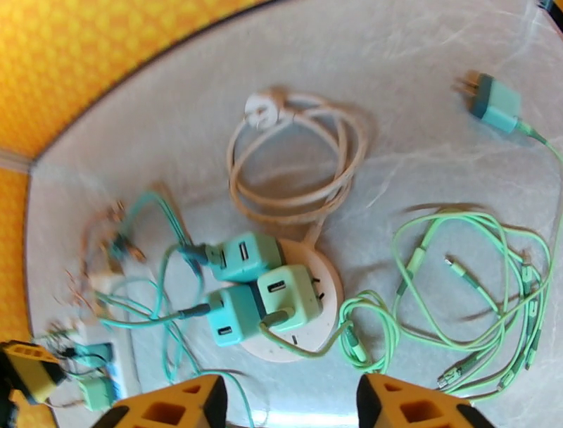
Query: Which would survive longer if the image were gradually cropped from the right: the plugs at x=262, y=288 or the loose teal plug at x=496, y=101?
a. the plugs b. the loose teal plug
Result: a
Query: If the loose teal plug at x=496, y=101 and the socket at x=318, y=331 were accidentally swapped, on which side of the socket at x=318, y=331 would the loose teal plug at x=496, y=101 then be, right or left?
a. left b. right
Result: a
